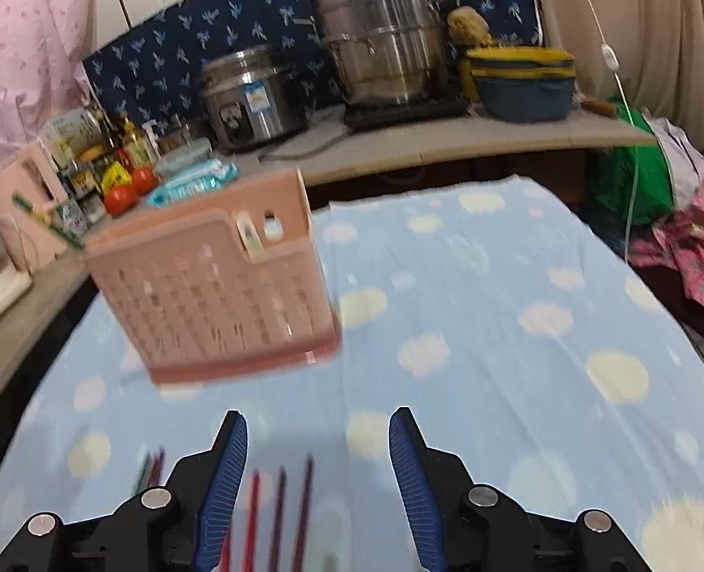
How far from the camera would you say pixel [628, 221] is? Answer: 72.1 cm
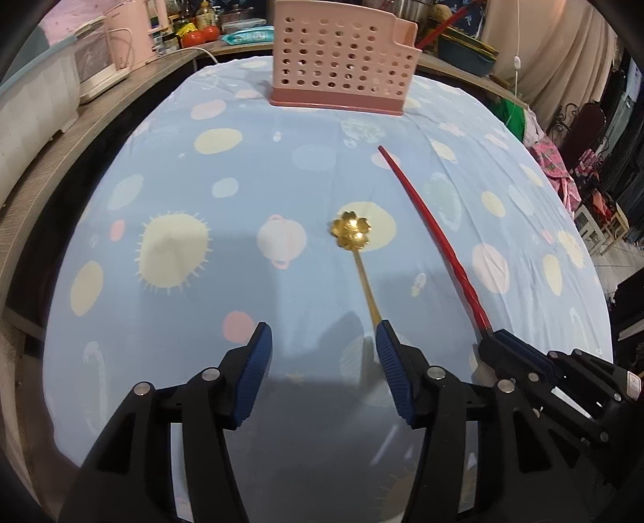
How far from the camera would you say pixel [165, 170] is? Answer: 19.9 cm
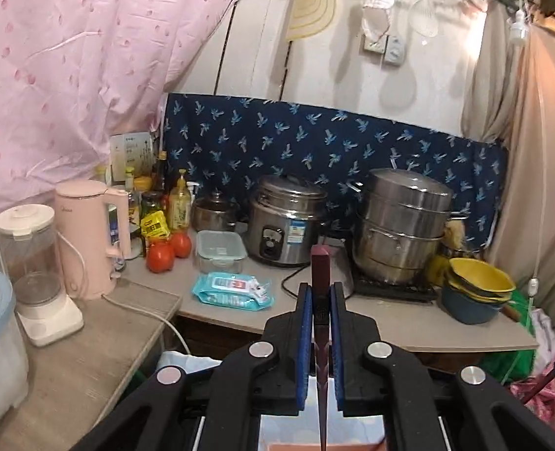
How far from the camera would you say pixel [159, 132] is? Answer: 118.1 cm
